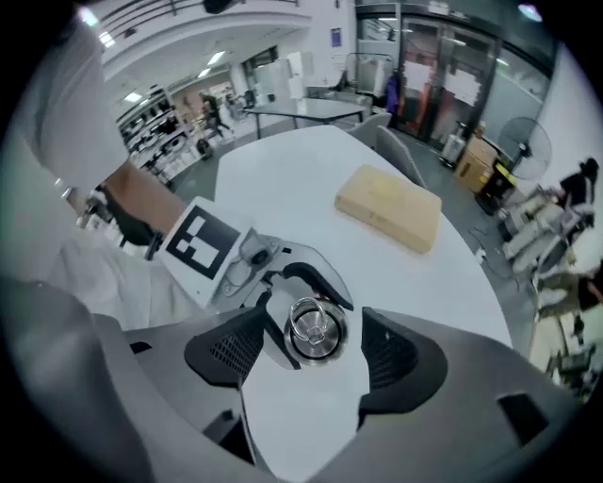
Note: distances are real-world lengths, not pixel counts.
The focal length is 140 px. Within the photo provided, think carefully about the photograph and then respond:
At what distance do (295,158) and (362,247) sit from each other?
39.1 centimetres

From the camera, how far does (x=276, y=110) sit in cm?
105.8

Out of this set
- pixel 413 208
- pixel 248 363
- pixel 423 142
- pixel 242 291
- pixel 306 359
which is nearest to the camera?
pixel 248 363

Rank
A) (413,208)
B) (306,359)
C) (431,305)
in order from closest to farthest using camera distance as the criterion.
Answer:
(306,359) → (431,305) → (413,208)

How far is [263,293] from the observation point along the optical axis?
0.149 metres

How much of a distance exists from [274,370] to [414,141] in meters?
3.473

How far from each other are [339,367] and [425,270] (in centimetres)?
24.5

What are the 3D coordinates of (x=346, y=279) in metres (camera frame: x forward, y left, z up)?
(0.252, -0.070, -0.071)

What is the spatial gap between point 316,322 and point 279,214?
10.81 inches

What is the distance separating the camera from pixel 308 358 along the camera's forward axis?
11.1cm

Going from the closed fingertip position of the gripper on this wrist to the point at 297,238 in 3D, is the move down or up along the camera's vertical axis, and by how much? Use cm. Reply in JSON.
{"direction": "up", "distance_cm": 5.9}

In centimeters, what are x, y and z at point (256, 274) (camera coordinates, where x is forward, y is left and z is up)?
(14.6, 5.5, -3.7)

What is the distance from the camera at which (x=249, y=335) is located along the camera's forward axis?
7.5 cm

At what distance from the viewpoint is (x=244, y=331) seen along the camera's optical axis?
0.070m

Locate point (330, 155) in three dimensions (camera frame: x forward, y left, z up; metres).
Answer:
(0.466, -0.080, 0.308)

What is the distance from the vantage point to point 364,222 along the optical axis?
0.308 m

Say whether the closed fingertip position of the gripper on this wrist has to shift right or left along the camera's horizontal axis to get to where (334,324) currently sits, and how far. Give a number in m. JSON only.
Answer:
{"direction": "right", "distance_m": 0.032}

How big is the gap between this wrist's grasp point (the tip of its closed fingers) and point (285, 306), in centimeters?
14.7

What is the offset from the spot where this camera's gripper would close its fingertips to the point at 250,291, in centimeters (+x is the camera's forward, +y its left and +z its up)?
(3.4, 5.4, -0.1)

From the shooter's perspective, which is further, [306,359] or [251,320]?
[306,359]

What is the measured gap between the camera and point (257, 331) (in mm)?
85

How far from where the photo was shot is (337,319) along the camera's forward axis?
0.125 m

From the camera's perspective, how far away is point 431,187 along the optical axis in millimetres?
1426

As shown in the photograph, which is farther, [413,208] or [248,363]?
[413,208]

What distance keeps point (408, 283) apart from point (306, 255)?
21.7 cm

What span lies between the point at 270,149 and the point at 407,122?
322.6cm

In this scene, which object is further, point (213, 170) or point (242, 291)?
point (213, 170)
